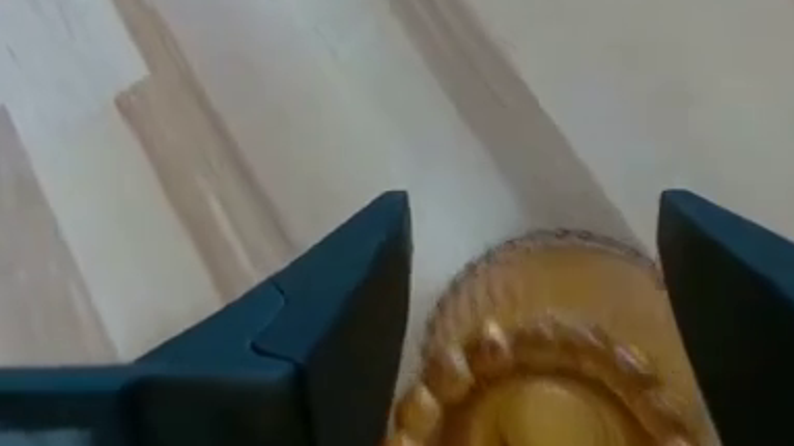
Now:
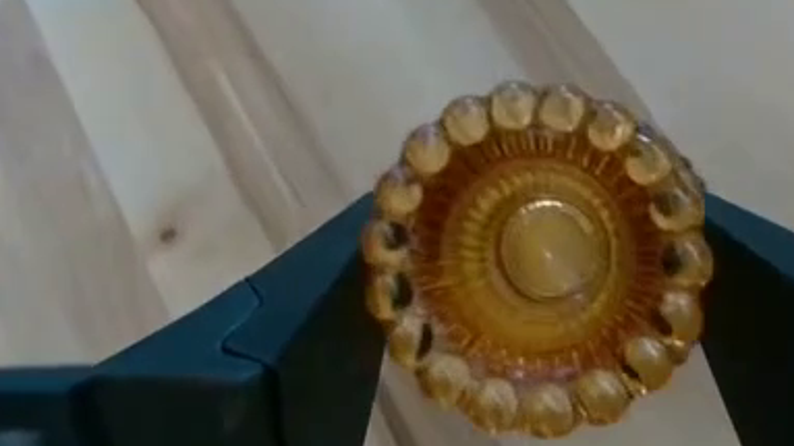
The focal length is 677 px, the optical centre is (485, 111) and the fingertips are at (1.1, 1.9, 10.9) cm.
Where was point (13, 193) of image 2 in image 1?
out of view
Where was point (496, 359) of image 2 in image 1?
out of view
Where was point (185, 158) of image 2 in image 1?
[176, 285]
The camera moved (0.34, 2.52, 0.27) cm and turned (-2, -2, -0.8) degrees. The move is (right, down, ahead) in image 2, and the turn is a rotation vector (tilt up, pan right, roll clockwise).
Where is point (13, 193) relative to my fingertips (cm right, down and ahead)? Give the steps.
Match in image 1: out of view, so can't triangulate
Estimated depth ≈ 18.5 cm
Right of the camera ≈ -13.1 cm
Down from the camera ≈ 2.3 cm
From the fingertips = (right, down, depth) − fingertips = (-13.1, 2.3, 18.5) − (1.1, 1.9, 10.9) = (-14.2, 0.4, 7.6) cm
Would the fingertips close on that exact spot? no
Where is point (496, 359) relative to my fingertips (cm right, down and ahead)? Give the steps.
Match in image 1: out of view, so can't triangulate
Estimated depth ≈ 8.9 cm
Right of the camera = (x − centre x) × depth ÷ focal length = (496 − 485) × 8.9 ÷ 677 = 0.1 cm
Down from the camera = (y − centre y) × depth ÷ focal length = (359 − 111) × 8.9 ÷ 677 = 3.3 cm
From the fingertips = (right, down, depth) − fingertips = (0.1, 3.3, 8.9) − (1.1, 1.9, 10.9) = (-1.0, 1.4, -2.0) cm
Would the fingertips close on that exact spot? yes
